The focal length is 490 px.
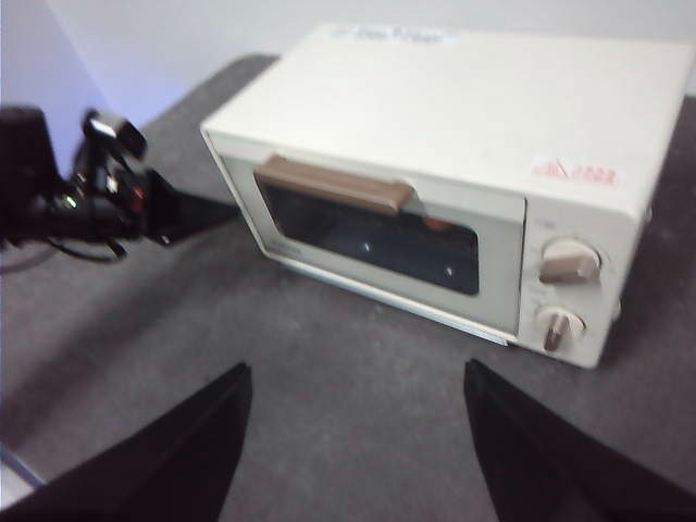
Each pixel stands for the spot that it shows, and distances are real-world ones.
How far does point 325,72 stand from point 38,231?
0.950 ft

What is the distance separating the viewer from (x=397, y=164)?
349 mm

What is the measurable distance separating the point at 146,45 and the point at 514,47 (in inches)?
34.33

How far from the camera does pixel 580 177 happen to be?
12.01 inches

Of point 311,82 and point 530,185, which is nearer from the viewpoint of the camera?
point 530,185

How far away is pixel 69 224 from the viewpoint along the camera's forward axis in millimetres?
432

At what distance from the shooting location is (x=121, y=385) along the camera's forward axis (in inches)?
20.06

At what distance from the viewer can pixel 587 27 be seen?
2.127ft

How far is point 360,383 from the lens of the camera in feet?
1.518

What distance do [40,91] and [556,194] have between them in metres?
1.160

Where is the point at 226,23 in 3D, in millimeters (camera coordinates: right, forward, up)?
(-242, 917, 440)

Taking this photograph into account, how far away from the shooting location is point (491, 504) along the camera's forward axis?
1.229ft

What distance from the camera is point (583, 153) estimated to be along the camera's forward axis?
12.55 inches

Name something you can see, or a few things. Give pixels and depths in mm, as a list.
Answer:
- faint reddish egg (435, 225): 384 mm
- oven (435, 109): 385 mm

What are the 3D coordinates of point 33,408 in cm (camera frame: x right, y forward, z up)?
(-33.6, 51.0, -15.5)

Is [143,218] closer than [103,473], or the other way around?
[103,473]

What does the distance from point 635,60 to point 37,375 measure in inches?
25.59

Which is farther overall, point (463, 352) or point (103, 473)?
point (463, 352)
